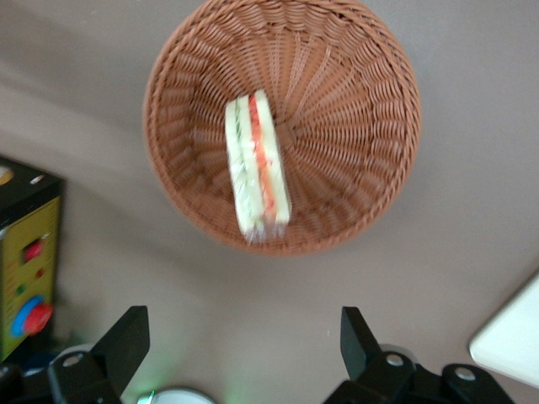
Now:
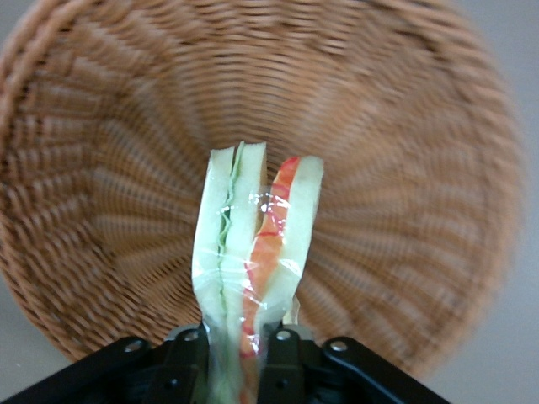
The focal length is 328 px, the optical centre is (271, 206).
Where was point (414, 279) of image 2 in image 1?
[381, 144]
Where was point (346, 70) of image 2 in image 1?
[309, 36]
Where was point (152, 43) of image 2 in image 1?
[207, 54]
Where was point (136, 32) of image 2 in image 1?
[200, 51]
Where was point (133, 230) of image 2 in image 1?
[219, 159]
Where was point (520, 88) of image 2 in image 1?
[413, 15]
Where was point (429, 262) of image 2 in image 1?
[385, 131]
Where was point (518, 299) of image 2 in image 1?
[455, 143]
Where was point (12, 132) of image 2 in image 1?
[158, 118]
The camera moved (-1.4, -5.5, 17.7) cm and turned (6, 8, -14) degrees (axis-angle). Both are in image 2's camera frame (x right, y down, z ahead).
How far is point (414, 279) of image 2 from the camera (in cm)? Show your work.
Match in image 1: (381, 144)
Lens distortion: small
Without the rotation = (381, 144) rotated by (-6, -8, 14) degrees = (339, 202)
Shift in y = 202 - 279 = -77 px
Pixels from centre = 202 - 206 = -4 px
Depth = (focal length × move down - pixels from centre × move ahead) / shift = (328 × (-5.5) - (-4) × 17.7) / (-77) = (-1804 - (-70.8)) / (-77) = -1733.2 / (-77) = 22.5 cm
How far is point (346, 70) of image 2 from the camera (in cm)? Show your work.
Match in image 1: (309, 36)
Lens distortion: small
Without the rotation = (309, 36) rotated by (-6, -8, 14) degrees = (296, 87)
Shift in x = 296 - 346 = -50 px
Pixels from centre = 296 - 271 = 25 px
Depth = (focal length × move right - pixels from centre × move ahead) / shift = (328 × (-1.4) - 25 × 17.7) / (-50) = (-459.2 - 442.5) / (-50) = -901.7 / (-50) = 18.0 cm
